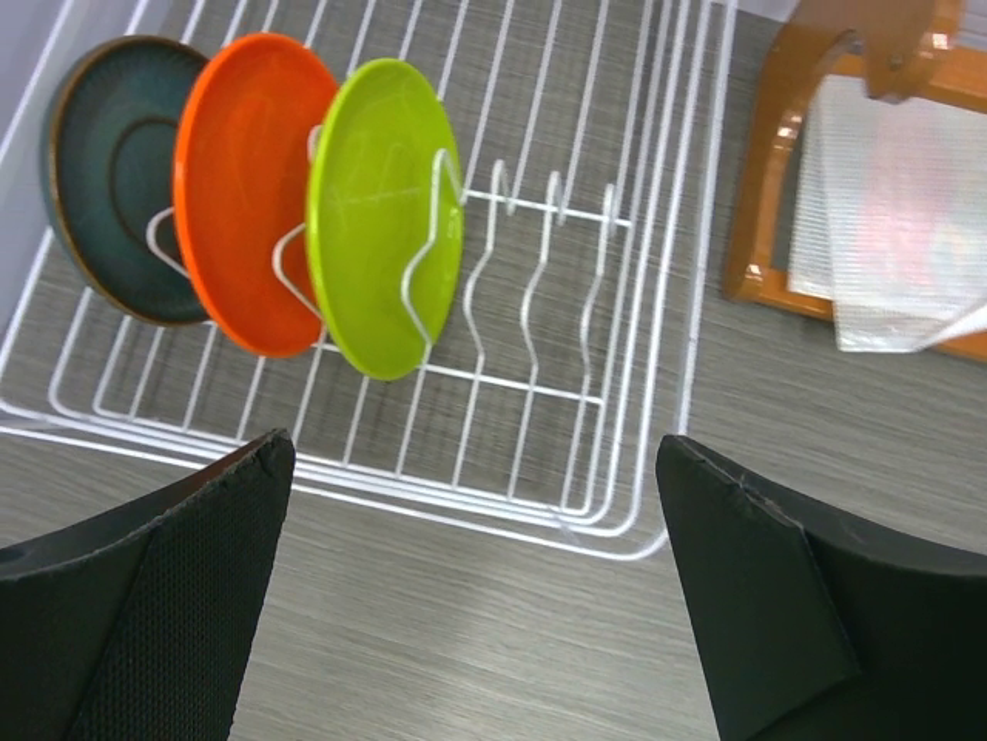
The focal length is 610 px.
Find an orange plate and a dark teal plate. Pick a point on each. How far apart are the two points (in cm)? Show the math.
Orange plate: pixel (262, 93), depth ≈ 26.9 cm
Dark teal plate: pixel (114, 111), depth ≈ 26.8 cm
Offset across the image ≈ 6.7 cm
Depth offset = 26.9 − 26.8 = 0.1 cm
Total distance = √(offset across the image² + depth offset²) = √(6.7² + 0.1²) = 6.7 cm
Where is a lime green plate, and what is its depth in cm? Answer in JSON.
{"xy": [386, 130], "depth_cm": 27.4}
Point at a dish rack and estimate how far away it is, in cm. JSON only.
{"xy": [522, 433], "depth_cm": 35.1}
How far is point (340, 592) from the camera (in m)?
0.329
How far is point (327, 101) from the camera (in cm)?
31.0
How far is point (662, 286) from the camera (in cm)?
35.4
